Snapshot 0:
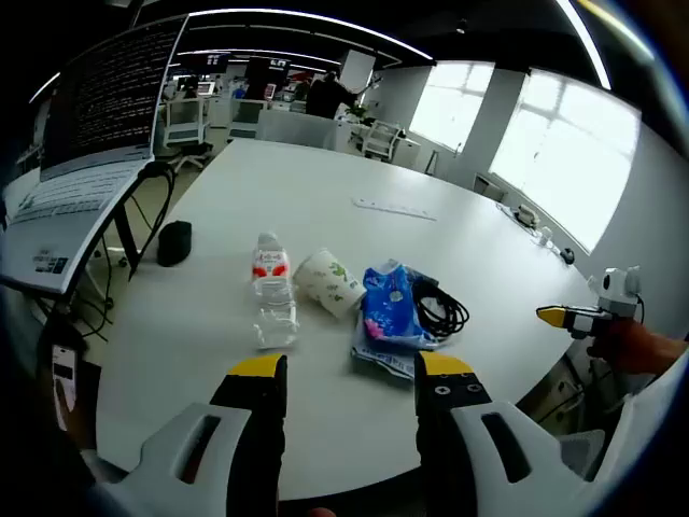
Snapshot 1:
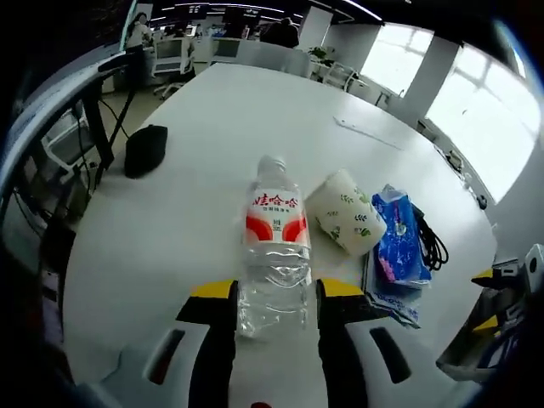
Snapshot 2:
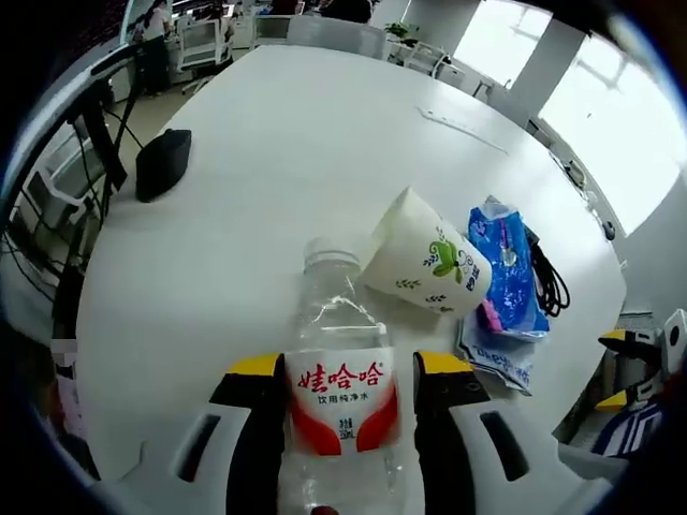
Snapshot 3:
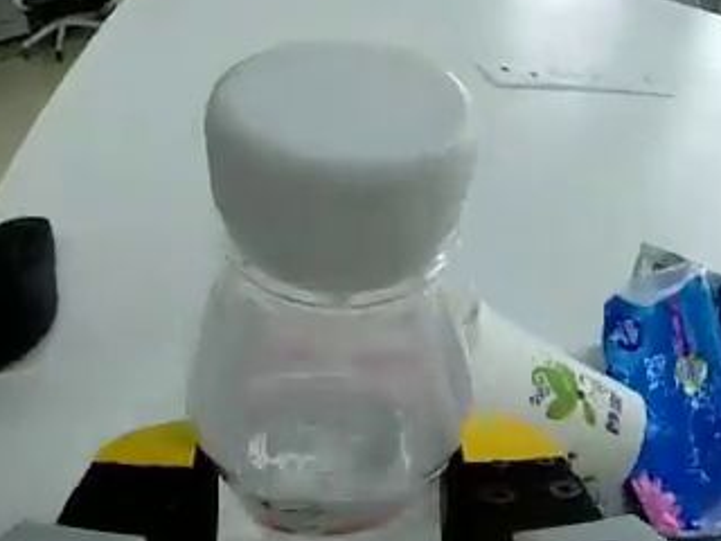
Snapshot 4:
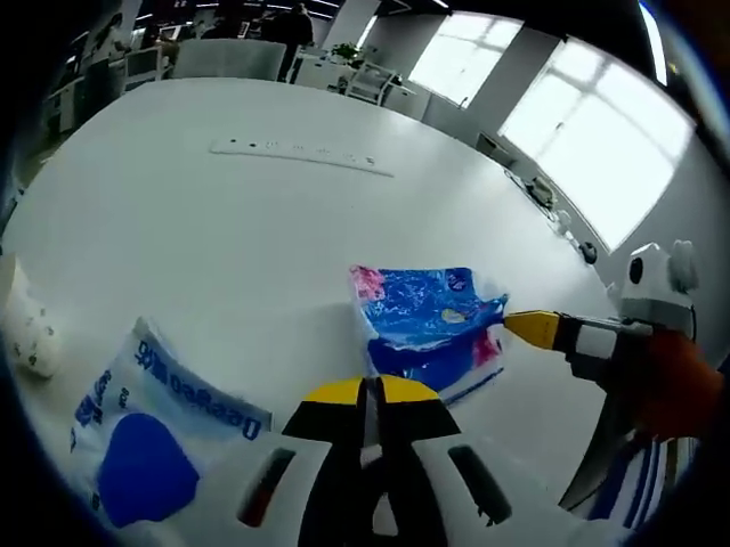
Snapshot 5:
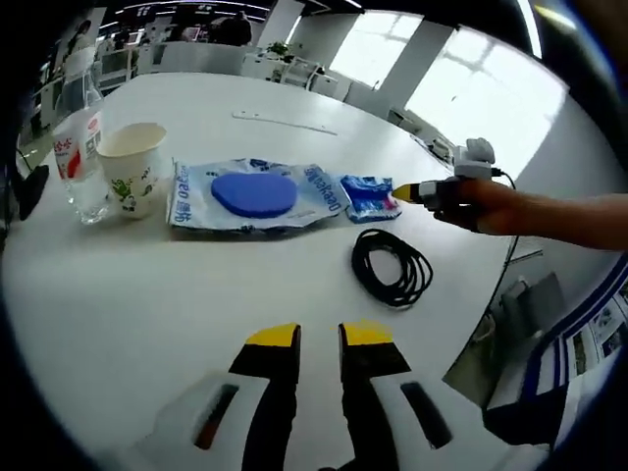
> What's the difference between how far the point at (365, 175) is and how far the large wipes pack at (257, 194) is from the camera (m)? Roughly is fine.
0.2 m
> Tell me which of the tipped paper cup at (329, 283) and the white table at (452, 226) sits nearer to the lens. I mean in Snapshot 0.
The tipped paper cup
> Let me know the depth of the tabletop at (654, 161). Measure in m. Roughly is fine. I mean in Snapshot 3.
0.4 m
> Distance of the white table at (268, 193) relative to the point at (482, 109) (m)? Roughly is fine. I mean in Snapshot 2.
1.0 m
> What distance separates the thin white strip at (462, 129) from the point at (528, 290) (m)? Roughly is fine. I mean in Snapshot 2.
0.4 m
